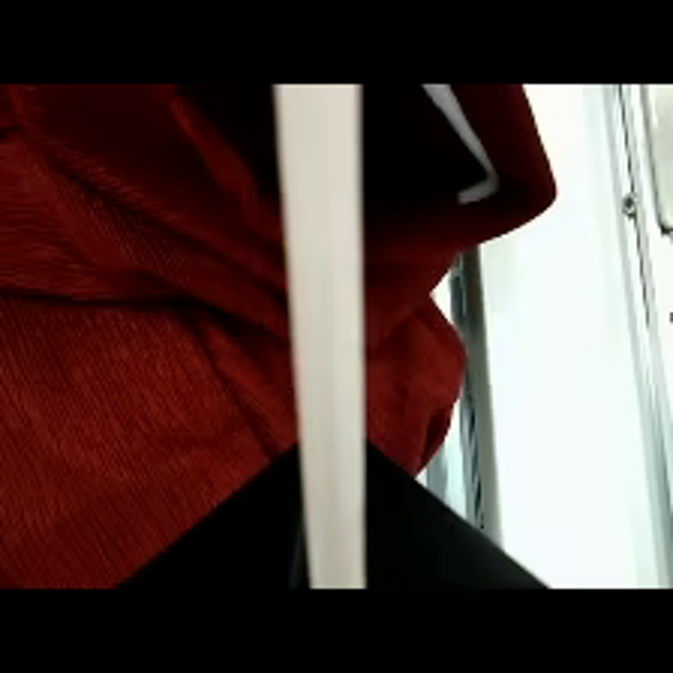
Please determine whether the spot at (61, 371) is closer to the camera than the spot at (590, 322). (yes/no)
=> Yes
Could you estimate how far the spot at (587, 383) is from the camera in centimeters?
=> ~31.1 centimetres
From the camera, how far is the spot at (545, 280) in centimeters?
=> ~31.3 centimetres
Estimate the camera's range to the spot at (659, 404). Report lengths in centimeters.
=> ~31.8 centimetres
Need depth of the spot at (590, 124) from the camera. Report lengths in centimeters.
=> ~33.0 centimetres
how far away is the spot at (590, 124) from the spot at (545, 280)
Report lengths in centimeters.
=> ~8.0 centimetres
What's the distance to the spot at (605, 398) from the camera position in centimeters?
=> ~31.2 centimetres
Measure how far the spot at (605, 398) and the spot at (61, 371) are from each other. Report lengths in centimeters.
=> ~22.4 centimetres
